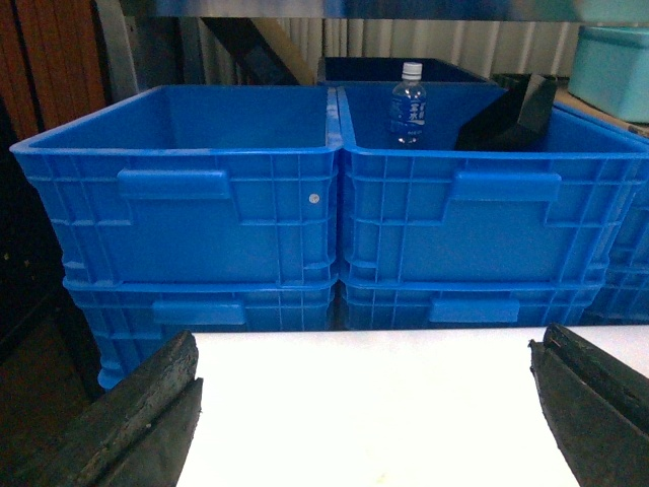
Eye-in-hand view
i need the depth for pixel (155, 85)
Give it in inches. The depth is 29.4 inches.
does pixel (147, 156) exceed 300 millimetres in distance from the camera Yes
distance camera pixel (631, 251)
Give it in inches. Pixel (631, 251) sits about 19.6 inches away.
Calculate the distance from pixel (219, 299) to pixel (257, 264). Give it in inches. I'd say 2.6 inches.
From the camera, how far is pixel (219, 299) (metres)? Depth: 0.467 metres.
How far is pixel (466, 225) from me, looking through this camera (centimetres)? Approximately 43.4 centimetres.
